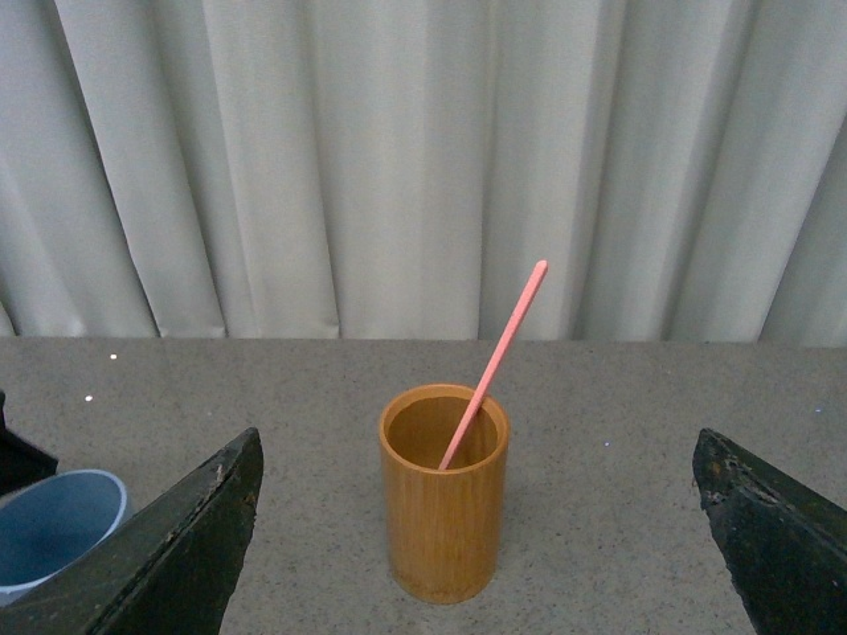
Which is nearer to the fingers' tips: the blue cup near column 57, row 519 or the salmon-pink chopstick near column 539, row 271? Use a full sentence.
Checking the blue cup near column 57, row 519 against the salmon-pink chopstick near column 539, row 271, the one nearer my gripper is the salmon-pink chopstick.

